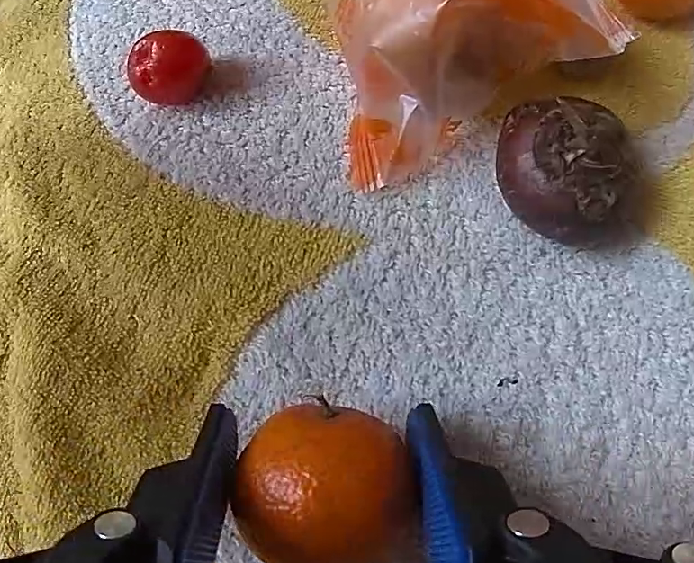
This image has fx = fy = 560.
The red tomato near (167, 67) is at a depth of 0.162 meters.
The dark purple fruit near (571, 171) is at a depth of 0.126 meters.
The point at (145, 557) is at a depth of 0.072 meters.
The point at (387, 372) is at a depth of 0.136 meters.
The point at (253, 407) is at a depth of 0.137 meters.
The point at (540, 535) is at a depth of 0.074 meters.
